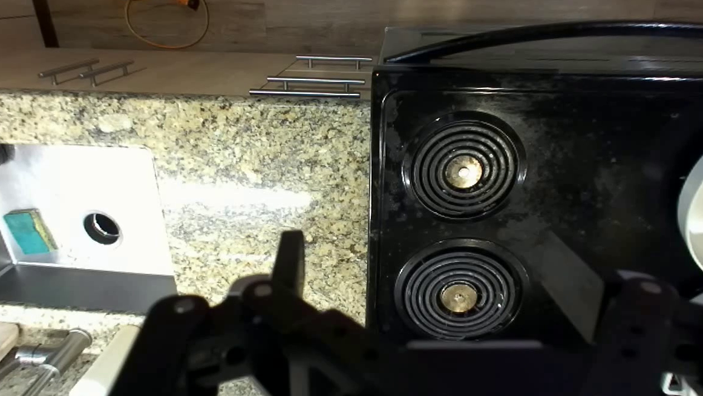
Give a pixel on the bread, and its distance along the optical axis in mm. I can't see the bread here.
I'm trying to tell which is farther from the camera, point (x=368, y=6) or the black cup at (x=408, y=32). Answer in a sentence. I'd need a view that shows the black cup, and this one doesn't.
Can you tell how far point (x=347, y=255) is from the camera? Tell me briefly. Point (x=347, y=255) sits about 841 millimetres away.
Where in the image do you see the black stove, and how far from the camera (in mm)? (x=588, y=155), 679 millimetres
Locate a sink with one point. (x=74, y=191)
What depth would a depth sensor at the camera report for point (x=650, y=54)? Tell me briefly. Depth: 718 millimetres.
Determine the distance from the sponge at (x=26, y=231) to point (x=221, y=71). Tell me briefly. Looks like 613 millimetres.
